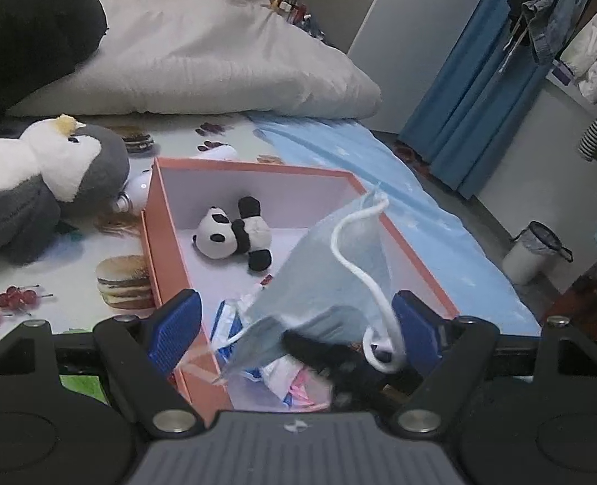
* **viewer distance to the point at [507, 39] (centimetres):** 187
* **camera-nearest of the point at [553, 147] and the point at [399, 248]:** point at [399, 248]
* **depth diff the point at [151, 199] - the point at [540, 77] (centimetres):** -134
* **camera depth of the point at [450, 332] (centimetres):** 11
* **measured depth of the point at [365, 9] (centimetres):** 176
